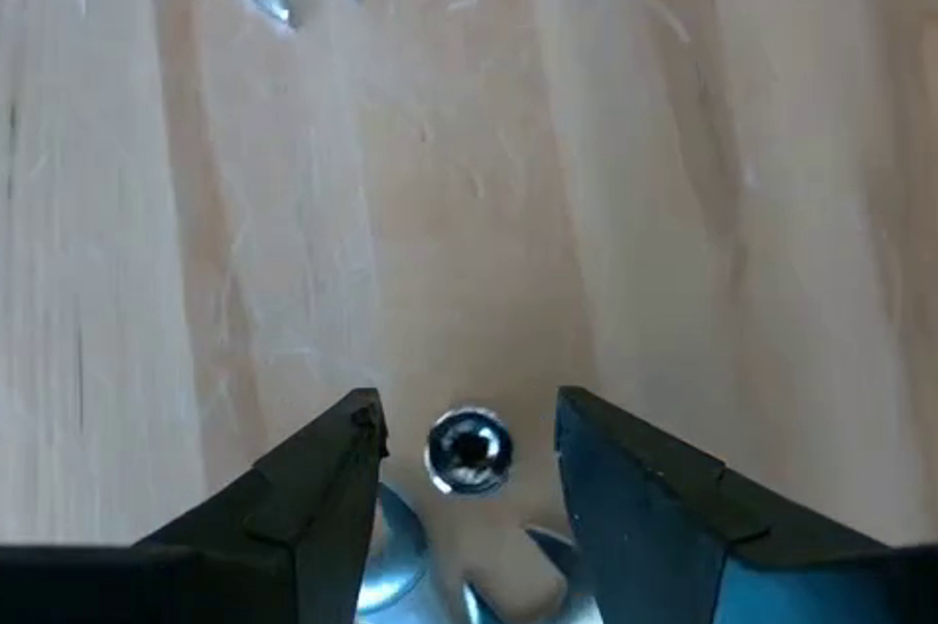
### what sideways move puts the gripper in line with the wrench at 424,587? Give it in metres.
left by 0.009

